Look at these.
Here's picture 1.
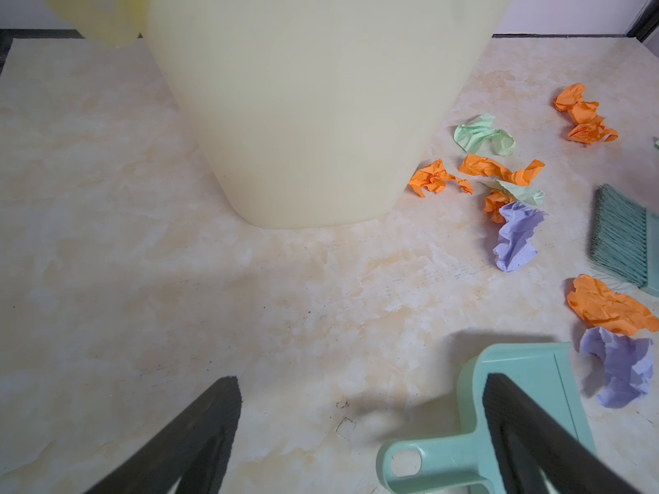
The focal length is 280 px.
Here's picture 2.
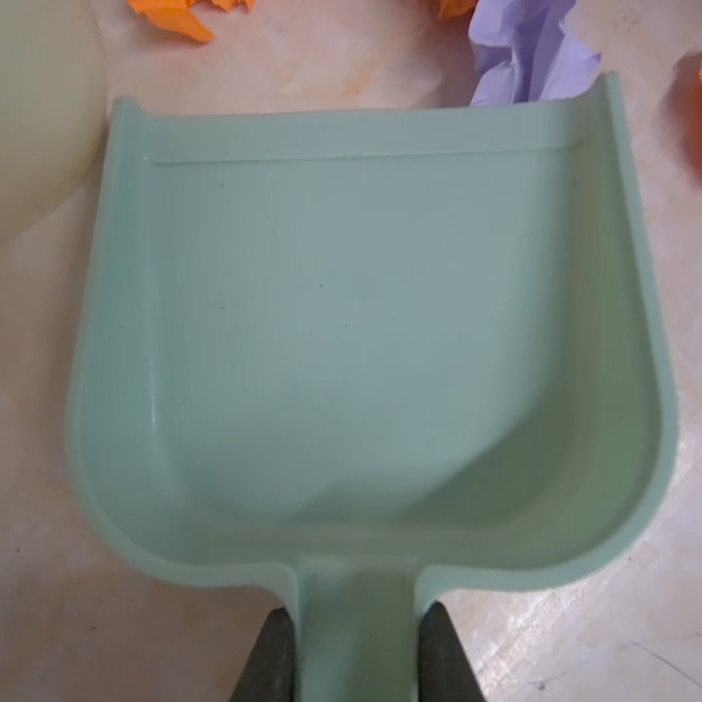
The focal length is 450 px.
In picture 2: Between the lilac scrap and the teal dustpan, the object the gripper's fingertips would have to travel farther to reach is the lilac scrap.
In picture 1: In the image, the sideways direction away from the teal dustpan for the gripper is left.
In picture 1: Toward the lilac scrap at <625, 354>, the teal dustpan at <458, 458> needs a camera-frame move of 17 centimetres to the right, 5 centimetres up and 6 centimetres forward.
